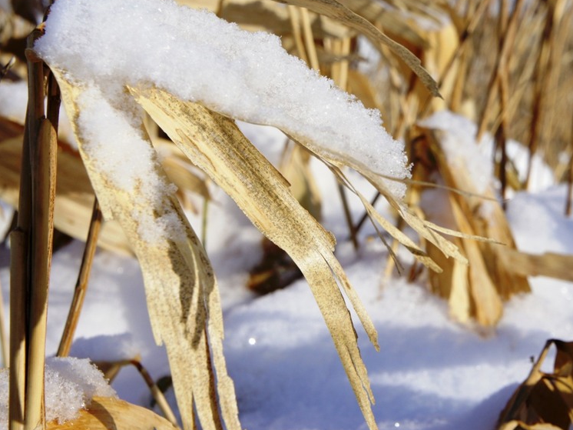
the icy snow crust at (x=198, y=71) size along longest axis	13cm
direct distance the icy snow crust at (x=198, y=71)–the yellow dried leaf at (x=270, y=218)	6cm
